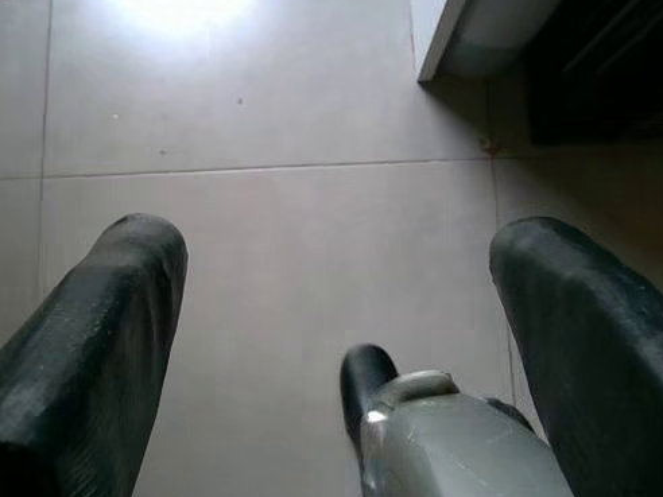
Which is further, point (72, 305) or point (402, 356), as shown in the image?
point (402, 356)

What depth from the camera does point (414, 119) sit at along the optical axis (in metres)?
0.71

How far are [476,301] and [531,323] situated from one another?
61.6cm

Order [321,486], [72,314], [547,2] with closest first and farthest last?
[72,314], [547,2], [321,486]

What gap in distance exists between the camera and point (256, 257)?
2.282 feet

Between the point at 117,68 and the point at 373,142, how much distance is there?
0.36 meters

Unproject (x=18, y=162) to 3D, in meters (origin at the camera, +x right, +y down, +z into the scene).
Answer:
(-0.427, -0.117, 0.724)

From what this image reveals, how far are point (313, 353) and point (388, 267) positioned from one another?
14.1cm

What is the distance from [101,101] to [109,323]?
2.460ft

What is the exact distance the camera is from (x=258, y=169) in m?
0.71

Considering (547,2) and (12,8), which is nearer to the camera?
(547,2)

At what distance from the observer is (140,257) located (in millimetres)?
77

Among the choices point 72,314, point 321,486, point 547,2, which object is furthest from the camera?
point 321,486

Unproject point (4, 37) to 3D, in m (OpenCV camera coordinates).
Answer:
(-0.462, -0.299, 0.739)

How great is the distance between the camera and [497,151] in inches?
27.76

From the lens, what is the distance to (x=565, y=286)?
78mm

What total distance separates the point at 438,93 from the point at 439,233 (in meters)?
0.18

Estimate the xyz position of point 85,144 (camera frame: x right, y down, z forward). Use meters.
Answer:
(-0.332, -0.139, 0.720)

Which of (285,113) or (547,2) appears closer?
(547,2)

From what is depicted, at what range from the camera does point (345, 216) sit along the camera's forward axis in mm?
699

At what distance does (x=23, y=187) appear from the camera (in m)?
0.72

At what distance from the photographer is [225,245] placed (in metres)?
0.70

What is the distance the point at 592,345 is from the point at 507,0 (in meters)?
0.54
